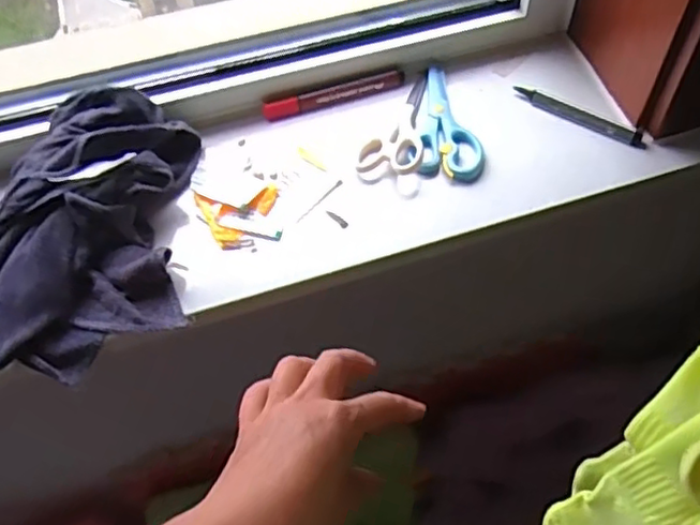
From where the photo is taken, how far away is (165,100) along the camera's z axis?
583 mm

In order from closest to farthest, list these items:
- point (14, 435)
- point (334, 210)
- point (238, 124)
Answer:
point (334, 210)
point (238, 124)
point (14, 435)

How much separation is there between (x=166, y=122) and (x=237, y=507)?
32.9 cm

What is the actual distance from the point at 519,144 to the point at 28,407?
0.626 metres

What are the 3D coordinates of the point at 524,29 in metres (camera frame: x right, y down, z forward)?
(0.161, -0.215, 0.639)

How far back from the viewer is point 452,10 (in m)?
0.631

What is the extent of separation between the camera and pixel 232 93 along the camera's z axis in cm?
60.4

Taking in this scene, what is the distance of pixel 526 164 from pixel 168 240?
0.301 meters

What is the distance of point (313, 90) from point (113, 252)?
22.5 centimetres

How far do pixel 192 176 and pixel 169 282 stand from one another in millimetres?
98

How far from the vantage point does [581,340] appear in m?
0.891

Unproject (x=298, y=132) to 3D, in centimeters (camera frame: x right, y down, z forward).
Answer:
(-4.4, -11.2, 60.1)

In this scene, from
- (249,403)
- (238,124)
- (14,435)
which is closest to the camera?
(249,403)

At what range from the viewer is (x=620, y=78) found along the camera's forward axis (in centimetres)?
58.1

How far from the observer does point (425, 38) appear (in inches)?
24.77

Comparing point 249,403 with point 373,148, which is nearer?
point 249,403

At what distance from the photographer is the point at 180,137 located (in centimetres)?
57.1

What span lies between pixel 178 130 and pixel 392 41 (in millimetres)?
206

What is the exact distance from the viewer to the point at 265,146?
1.953 ft

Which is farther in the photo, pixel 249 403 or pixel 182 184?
pixel 182 184

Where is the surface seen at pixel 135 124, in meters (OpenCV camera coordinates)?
(-0.165, -0.106, 0.546)

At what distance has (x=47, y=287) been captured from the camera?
0.505m

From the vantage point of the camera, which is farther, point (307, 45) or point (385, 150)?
point (307, 45)
